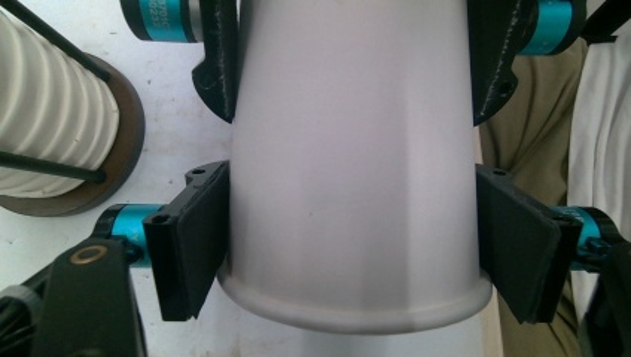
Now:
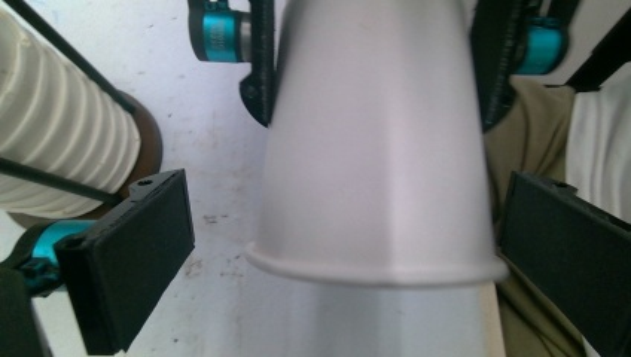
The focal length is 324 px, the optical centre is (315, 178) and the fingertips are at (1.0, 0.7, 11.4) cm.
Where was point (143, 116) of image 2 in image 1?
[120, 84]
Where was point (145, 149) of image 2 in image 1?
[124, 120]
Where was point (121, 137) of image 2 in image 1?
[96, 109]
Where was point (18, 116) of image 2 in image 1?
out of view
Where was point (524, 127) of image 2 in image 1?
[531, 83]
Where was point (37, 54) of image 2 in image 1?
out of view
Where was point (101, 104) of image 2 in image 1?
[69, 74]
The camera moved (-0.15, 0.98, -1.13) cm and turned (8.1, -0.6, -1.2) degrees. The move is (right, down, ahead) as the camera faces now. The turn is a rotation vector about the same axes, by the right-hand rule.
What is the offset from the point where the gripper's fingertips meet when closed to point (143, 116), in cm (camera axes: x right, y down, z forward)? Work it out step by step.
In image 1: (120, 84)
Lens distortion: small, but there's too little parallax to triangulate reliably
Depth by eye ≈ 22.1 cm
Right of the camera = (x - centre x) · depth / focal length = (143 - 315) · 22.1 / 324 = -11.7 cm
Down from the camera = (y - centre y) · depth / focal length = (116 - 178) · 22.1 / 324 = -4.2 cm
From the fingertips = (right, down, depth) - fingertips = (-11.7, -4.2, 22.1) - (1.0, 0.7, 11.4) = (-12.7, -4.9, 10.7) cm
Between the fingers? no
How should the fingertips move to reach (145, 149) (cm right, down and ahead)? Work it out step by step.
In image 1: (124, 120)
Lens distortion: small
Corrected for the turn = (124, 120) rotated by (-8.1, 0.6, 1.2) degrees = (132, 163)
Parallax in y = 163 - 149 = 14 px
Pixels from centre = 163 - 178 = -15 px
Depth = (focal length · move down - pixels from centre · move ahead) / parallax = (324 · 0.98 - (-15) · (-1.13)) / 14 = (317.52 - 16.95) / 14 = 300.57 / 14 = 21.5 cm
Right of the camera = (x - centre x) · depth / focal length = (145 - 315) · 21.5 / 324 = -11.3 cm
Down from the camera = (y - centre y) · depth / focal length = (149 - 178) · 21.5 / 324 = -1.9 cm
From the fingertips = (right, down, depth) - fingertips = (-11.3, -1.9, 21.5) - (1.0, 0.7, 11.4) = (-12.3, -2.6, 10.1) cm
Between the fingers? no
